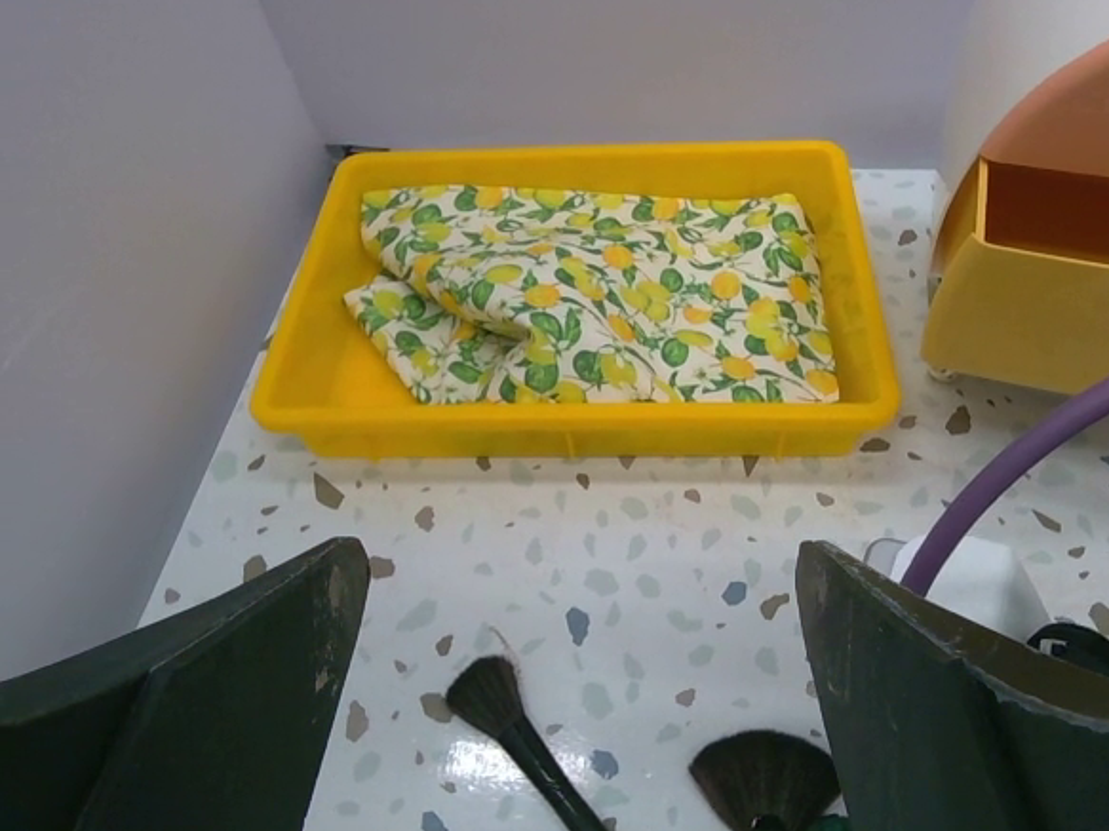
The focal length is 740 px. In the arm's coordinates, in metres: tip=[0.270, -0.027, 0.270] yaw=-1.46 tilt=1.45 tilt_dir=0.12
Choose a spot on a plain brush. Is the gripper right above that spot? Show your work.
Plain brush: at (484, 695)
Spot straight below the gripper: (637, 789)
Gap right in the image ~ -0.078 m
Gap up in the image ~ 0.044 m
Image right, in the arm's axes = (cos(yaw), sin(yaw)) = (cos(-1.46), sin(-1.46)) = (0.111, -0.994)
Image up, in the arm's axes = (-sin(yaw), cos(yaw)) = (0.994, 0.111)
Move = gap right * image right + gap up * image up = -0.078 * (0.111, -0.994) + 0.044 * (0.994, 0.111) = (0.035, 0.082) m
New position = tip + move = (0.270, -0.027) + (0.035, 0.082) = (0.305, 0.055) m
Length of the move = sqrt(0.035**2 + 0.082**2) = 0.089 m
Lined up (within 0.02 m)? 0.089 >= 0.02, so no
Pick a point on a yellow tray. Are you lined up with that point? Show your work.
Yellow tray: at (328, 390)
Spot straight below the gripper: (637, 789)
Gap right in the image ~ -0.203 m
Gap up in the image ~ 0.245 m
Image right, in the arm's axes = (cos(yaw), sin(yaw)) = (cos(-1.46), sin(-1.46)) = (0.111, -0.994)
Image up, in the arm's axes = (-sin(yaw), cos(yaw)) = (0.994, 0.111)
Move = gap right * image right + gap up * image up = -0.203 * (0.111, -0.994) + 0.245 * (0.994, 0.111) = (0.221, 0.229) m
New position = tip + move = (0.270, -0.027) + (0.221, 0.229) = (0.491, 0.202) m
Length of the move = sqrt(0.221**2 + 0.229**2) = 0.318 m
Lined up (within 0.02 m)? 0.318 >= 0.02, so no
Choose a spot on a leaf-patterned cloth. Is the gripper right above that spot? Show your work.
Leaf-patterned cloth: at (508, 295)
Spot straight below the gripper: (637, 789)
Gap right in the image ~ -0.071 m
Gap up in the image ~ 0.264 m
Image right, in the arm's axes = (cos(yaw), sin(yaw)) = (cos(-1.46), sin(-1.46)) = (0.111, -0.994)
Image up, in the arm's axes = (-sin(yaw), cos(yaw)) = (0.994, 0.111)
Move = gap right * image right + gap up * image up = -0.071 * (0.111, -0.994) + 0.264 * (0.994, 0.111) = (0.255, 0.100) m
New position = tip + move = (0.270, -0.027) + (0.255, 0.100) = (0.525, 0.073) m
Length of the move = sqrt(0.255**2 + 0.100**2) = 0.274 m
Lined up (within 0.02 m)? 0.274 >= 0.02, so no
